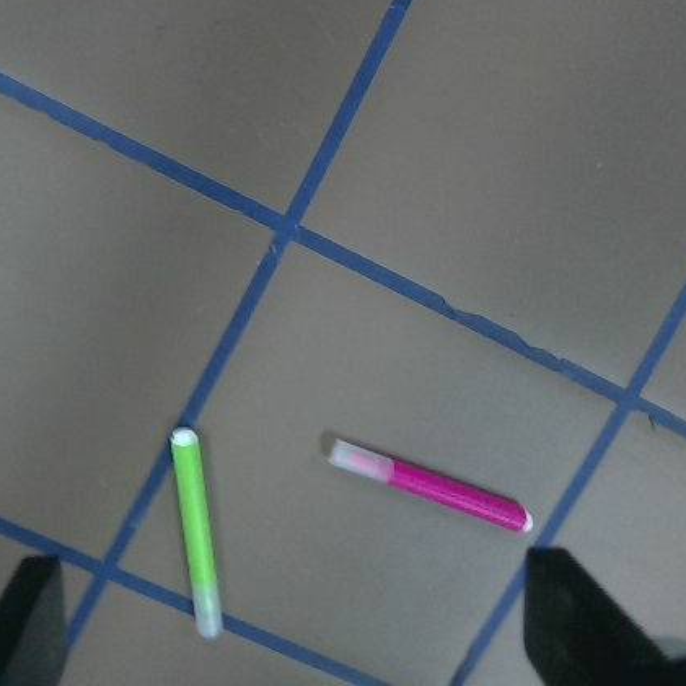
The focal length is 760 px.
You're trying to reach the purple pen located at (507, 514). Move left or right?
Right!
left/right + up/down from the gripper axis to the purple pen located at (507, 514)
You'd move 15.4 centimeters to the right and 10.9 centimeters down.
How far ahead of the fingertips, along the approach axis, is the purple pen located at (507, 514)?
Roughly 29.2 centimeters ahead of the tips.
